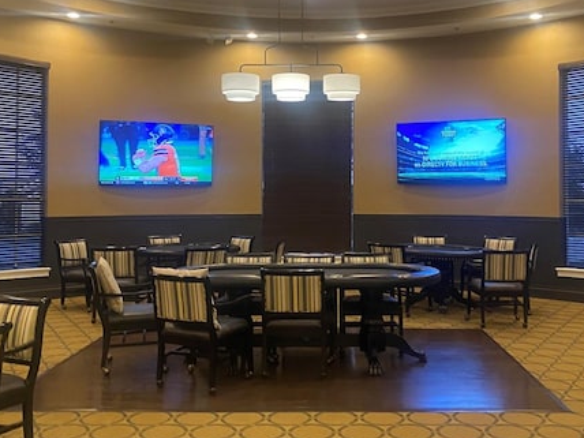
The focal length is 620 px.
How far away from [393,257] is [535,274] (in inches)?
103

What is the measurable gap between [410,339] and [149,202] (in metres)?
5.00

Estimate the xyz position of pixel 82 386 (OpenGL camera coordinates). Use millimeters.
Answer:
(-1589, -1277, -4952)

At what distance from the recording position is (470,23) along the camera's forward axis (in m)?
8.78

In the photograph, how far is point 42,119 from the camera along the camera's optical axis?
9.03 meters

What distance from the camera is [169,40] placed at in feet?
32.2

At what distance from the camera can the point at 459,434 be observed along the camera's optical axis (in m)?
3.75

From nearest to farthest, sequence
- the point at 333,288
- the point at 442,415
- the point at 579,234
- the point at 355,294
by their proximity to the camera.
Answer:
1. the point at 442,415
2. the point at 333,288
3. the point at 355,294
4. the point at 579,234

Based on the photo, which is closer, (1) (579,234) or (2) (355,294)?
(2) (355,294)

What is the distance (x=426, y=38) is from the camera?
31.4 feet

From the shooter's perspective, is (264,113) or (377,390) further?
(264,113)

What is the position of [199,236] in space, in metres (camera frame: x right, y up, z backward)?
(-1.44, -0.27, -9.98)

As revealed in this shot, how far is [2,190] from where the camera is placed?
28.6 feet

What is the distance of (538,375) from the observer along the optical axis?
492cm

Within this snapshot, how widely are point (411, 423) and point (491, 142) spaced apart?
6.03m

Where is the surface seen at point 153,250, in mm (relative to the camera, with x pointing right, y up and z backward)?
(-1739, -391, -8049)

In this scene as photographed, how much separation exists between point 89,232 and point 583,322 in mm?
6764

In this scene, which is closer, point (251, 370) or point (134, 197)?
point (251, 370)

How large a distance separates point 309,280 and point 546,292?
5.22 m

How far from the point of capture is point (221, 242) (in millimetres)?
10071

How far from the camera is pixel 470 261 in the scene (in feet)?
24.6

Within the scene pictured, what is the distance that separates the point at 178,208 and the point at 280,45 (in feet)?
10.2

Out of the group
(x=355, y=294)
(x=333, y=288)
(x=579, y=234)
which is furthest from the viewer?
(x=579, y=234)
